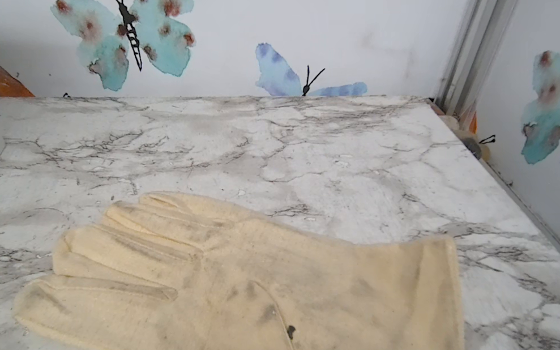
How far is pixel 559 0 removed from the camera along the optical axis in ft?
1.29

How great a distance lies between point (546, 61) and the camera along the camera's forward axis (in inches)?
15.96

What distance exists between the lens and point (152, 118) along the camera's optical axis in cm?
39.1

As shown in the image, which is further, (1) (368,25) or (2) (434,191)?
(1) (368,25)

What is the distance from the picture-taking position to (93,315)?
0.19m

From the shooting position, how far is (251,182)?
317 millimetres

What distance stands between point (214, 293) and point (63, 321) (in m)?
0.08

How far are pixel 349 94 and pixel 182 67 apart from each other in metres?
0.20

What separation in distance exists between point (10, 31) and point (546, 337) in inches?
20.89

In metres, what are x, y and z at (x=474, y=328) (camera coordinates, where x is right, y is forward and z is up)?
(0.111, 0.224, -0.083)

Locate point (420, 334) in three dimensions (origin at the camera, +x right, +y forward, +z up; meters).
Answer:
(0.073, 0.202, -0.079)

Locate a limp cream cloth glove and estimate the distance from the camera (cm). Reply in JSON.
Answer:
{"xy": [253, 321], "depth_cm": 20.0}

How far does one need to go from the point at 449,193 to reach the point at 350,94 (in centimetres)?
19.6

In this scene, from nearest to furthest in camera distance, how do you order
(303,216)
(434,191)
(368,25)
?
1. (303,216)
2. (434,191)
3. (368,25)

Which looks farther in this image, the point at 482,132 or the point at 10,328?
the point at 482,132

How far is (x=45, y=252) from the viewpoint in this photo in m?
0.23

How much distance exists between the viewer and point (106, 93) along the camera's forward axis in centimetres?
44.6

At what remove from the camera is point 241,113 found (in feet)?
1.36
